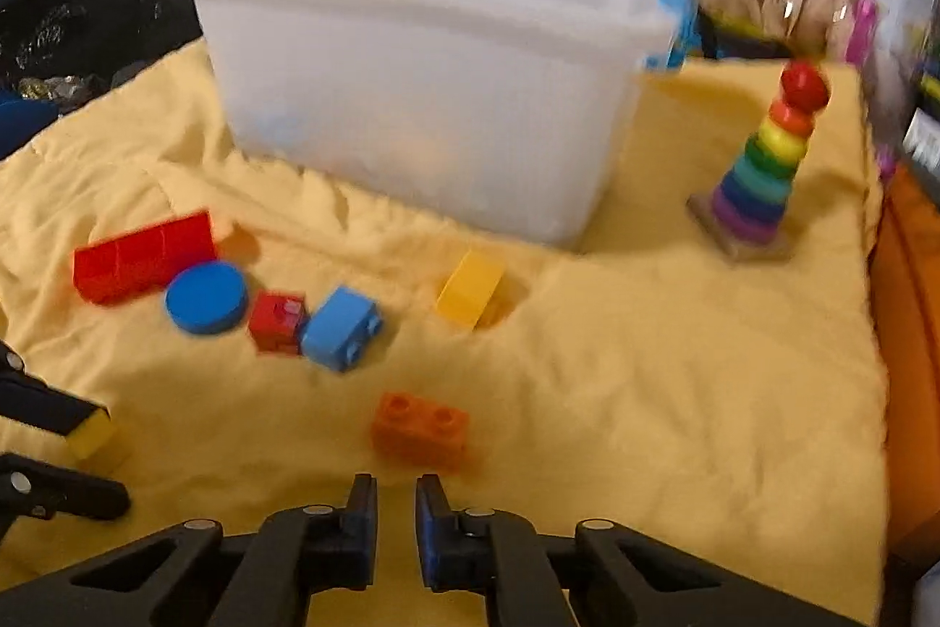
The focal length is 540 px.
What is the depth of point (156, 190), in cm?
28.3
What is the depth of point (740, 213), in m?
0.270
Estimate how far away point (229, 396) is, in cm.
20.1
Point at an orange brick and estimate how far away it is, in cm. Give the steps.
Location: (419, 428)
Endpoints: (372, 422), (467, 443)
Size in pixels = √((467 − 372)² + (443 − 422)²) = 97 px
Actual size ≈ 3.3 cm
Depth = focal length × actual size / size in pixels = 540 × 3.3 / 97 = 18.4 cm
